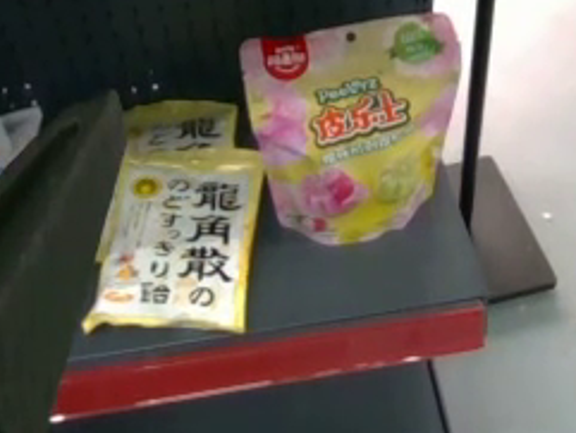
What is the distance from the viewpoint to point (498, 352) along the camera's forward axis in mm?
1257

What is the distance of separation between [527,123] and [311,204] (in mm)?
982

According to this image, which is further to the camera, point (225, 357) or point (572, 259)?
point (572, 259)

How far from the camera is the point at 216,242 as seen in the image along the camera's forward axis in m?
0.712

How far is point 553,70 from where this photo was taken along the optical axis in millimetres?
1634

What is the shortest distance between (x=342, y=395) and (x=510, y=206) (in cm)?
50.9

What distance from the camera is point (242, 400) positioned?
107.2 cm

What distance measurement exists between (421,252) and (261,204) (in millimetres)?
161

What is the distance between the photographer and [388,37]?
606mm

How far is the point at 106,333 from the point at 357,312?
0.685 feet

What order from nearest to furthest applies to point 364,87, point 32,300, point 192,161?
1. point 32,300
2. point 364,87
3. point 192,161

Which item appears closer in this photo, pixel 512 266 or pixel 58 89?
pixel 58 89

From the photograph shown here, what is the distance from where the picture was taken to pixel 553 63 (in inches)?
64.95

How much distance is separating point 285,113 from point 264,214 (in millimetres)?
156

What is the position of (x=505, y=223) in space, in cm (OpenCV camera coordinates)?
(38.3, 1.4, 135.5)

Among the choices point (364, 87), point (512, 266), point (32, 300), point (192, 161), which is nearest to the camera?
point (32, 300)

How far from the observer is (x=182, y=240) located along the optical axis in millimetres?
712

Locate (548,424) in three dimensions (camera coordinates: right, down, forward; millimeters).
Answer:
(395, 313, 1187)

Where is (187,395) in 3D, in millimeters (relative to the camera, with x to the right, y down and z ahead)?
(-80, 149, 690)

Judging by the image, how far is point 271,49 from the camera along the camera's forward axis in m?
0.603

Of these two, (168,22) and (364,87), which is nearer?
(364,87)

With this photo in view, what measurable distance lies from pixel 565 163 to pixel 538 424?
0.533 meters

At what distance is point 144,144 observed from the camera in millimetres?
795
